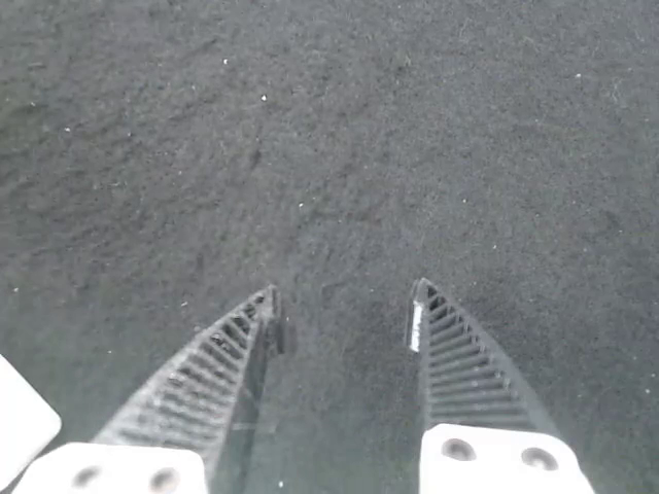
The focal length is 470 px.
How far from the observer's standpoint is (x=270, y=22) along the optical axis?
0.617ft

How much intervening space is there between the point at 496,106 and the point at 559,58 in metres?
0.033

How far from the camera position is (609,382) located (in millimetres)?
152

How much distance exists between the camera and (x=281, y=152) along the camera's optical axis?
0.571ft

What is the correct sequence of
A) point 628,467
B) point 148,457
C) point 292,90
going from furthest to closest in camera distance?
point 292,90 → point 628,467 → point 148,457

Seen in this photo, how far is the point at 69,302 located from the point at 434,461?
0.139m

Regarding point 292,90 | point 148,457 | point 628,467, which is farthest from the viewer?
point 292,90

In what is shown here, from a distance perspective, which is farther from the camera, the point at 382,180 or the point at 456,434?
the point at 382,180

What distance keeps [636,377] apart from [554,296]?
3.5cm

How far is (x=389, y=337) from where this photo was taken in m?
0.157

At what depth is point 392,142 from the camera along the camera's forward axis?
0.174 metres

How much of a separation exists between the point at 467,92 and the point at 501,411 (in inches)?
5.05

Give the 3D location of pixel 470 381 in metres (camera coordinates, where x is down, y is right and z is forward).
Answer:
(0.029, 0.030, 0.095)

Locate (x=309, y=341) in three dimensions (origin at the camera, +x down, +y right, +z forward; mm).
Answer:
(34, -5, 157)

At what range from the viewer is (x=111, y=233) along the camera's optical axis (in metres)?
0.168

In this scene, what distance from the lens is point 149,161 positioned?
6.87 inches

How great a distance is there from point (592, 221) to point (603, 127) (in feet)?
0.123

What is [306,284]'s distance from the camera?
0.162m

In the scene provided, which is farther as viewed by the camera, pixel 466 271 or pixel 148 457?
pixel 466 271

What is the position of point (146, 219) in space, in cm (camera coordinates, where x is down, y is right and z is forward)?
(-0.7, -6.4, 16.9)

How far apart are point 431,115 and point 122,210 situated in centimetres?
12.0

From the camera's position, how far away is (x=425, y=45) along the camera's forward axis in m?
0.184
